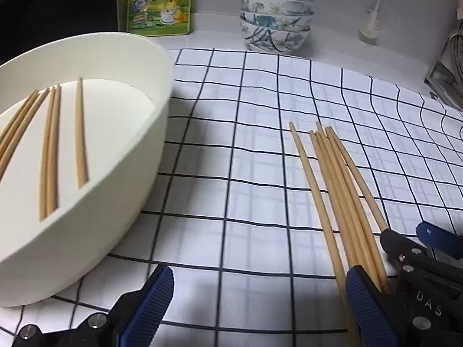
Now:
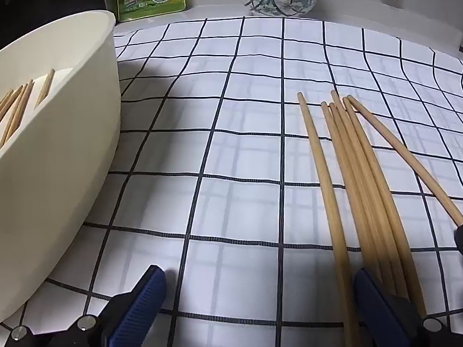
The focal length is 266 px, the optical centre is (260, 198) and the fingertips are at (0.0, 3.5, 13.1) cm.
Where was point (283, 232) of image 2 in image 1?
[289, 220]
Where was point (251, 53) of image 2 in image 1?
[253, 85]
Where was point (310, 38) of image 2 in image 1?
[299, 75]
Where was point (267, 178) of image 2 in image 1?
[275, 184]
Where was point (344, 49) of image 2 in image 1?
[326, 85]
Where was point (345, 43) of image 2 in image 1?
[327, 81]
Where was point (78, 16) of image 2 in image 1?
[113, 36]
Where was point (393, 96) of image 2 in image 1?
[362, 126]
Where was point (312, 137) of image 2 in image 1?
[303, 157]
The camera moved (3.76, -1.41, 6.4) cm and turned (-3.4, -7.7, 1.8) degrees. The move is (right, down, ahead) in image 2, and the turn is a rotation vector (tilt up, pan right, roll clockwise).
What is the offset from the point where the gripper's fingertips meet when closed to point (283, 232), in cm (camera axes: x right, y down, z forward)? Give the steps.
In image 1: (289, 220)
Lens distortion: small
Without the rotation = (289, 220) rotated by (3.4, 7.7, -1.8) degrees = (326, 203)
Shift in x = 326 - 283 = 43 px
Pixels from centre = 326 - 260 = 66 px
Depth = (focal length * move right - pixels from centre * move ahead) / shift = (266 * 3.76 - 66 * 6.4) / 43 = (1000.16 - 422.4) / 43 = 577.76 / 43 = 13.4 cm
Right of the camera = (x - centre x) * depth / focal length = (283 - 260) * 13.4 / 266 = 1.2 cm
Down from the camera = (y - centre y) * depth / focal length = (232 - 198) * 13.4 / 266 = 1.7 cm
Offset = (right, down, depth) - fingertips = (1.2, 1.7, 13.4) - (0.0, 3.5, 13.1) = (1.2, -1.8, 0.3) cm
Between the fingers? maybe
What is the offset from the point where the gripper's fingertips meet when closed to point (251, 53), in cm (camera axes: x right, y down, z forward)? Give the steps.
In image 1: (253, 85)
Lens distortion: significant, but it mostly cancels in the depth
Without the rotation = (253, 85) rotated by (3.4, 7.7, -1.8) degrees = (285, 65)
Shift in x = 285 - 251 = 34 px
Pixels from centre = 285 - 260 = 25 px
Depth = (focal length * move right - pixels from centre * move ahead) / shift = (266 * 3.76 - 25 * 6.4) / 34 = (1000.16 - 160) / 34 = 840.16 / 34 = 24.7 cm
Right of the camera ~ -0.9 cm
Down from the camera ~ -15.0 cm
Offset = (right, down, depth) - fingertips = (-0.9, -15.0, 24.7) - (0.0, 3.5, 13.1) = (-0.9, -18.5, 11.6) cm
Between the fingers? no
